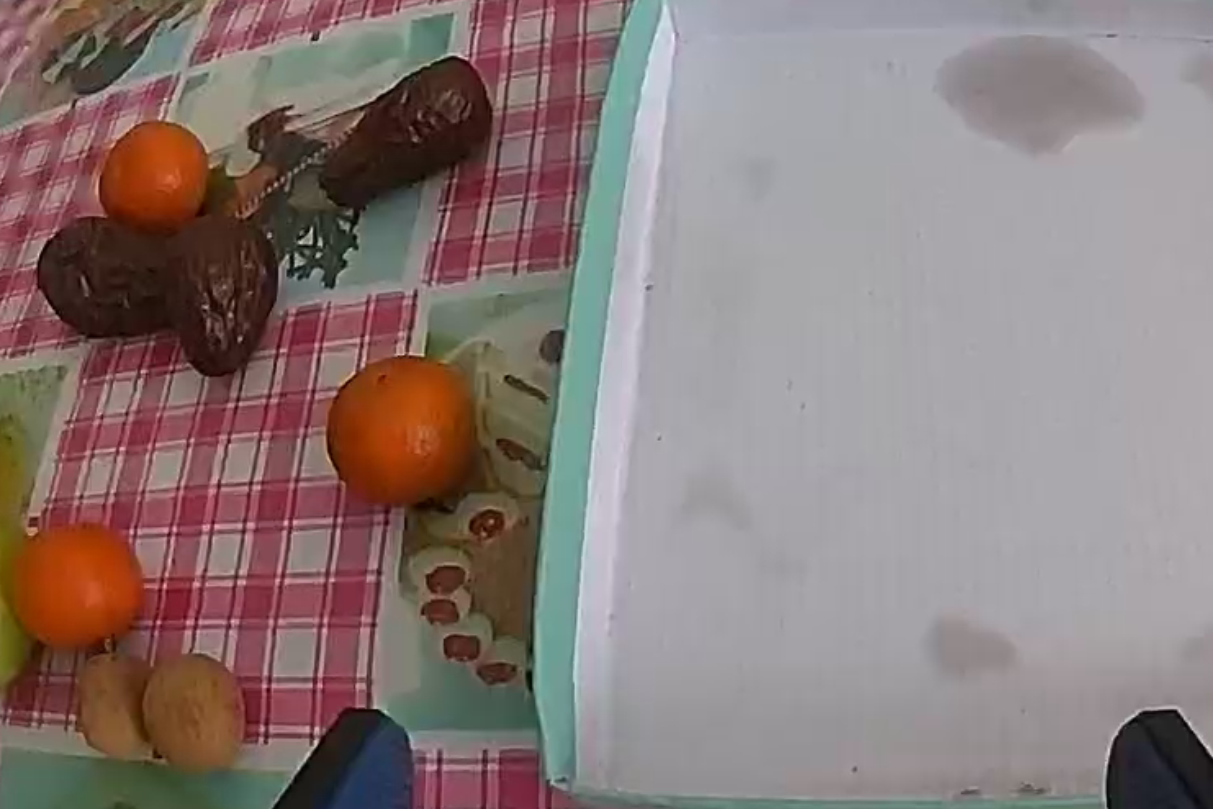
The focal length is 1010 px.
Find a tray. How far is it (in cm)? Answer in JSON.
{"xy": [1053, 343], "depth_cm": 23.1}
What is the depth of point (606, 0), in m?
0.304
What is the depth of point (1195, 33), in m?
0.274
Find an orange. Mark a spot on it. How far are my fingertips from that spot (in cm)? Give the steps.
Where the fingertips would meet: at (761, 729), depth ≈ 12.9 cm
Orange: at (398, 431), depth ≈ 21.2 cm
Ahead = object depth - fingertip depth = 21.2 - 12.9 = 8.3 cm
Right of the fingertips ≈ -7.9 cm
Down from the fingertips ≈ -4.1 cm
Distance = √(ahead² + right² + down²) = √(8.3² + (-7.9)² + (-4.1)²) = 12.2 cm
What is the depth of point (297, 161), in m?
0.294
